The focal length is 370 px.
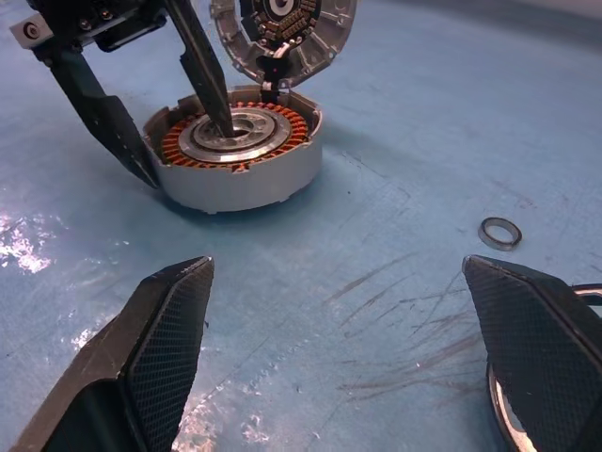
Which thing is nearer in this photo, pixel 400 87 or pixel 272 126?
pixel 272 126

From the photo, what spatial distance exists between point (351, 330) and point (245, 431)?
5.5 cm

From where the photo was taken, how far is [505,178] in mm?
224

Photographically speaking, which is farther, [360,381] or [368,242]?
[368,242]

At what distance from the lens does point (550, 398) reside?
0.07 meters

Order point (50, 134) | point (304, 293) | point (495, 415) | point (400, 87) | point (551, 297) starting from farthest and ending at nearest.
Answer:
point (400, 87) > point (50, 134) > point (304, 293) > point (495, 415) > point (551, 297)

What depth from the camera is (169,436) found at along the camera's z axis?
0.240ft

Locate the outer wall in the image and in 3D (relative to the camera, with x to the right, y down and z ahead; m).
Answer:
(235,184), at (-0.032, -0.021, 0.180)

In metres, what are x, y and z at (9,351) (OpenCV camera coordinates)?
(-0.117, 0.051, 0.144)

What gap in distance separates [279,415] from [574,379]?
0.312ft

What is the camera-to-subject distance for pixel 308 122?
223 millimetres

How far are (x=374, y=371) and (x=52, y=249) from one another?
16.5cm

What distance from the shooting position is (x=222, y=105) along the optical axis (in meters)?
0.19

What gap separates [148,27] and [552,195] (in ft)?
0.80

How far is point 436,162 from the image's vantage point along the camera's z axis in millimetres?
236

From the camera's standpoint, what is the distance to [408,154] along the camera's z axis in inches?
9.54

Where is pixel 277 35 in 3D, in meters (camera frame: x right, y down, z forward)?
(-0.015, -0.123, 0.233)

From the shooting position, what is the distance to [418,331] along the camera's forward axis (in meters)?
0.15
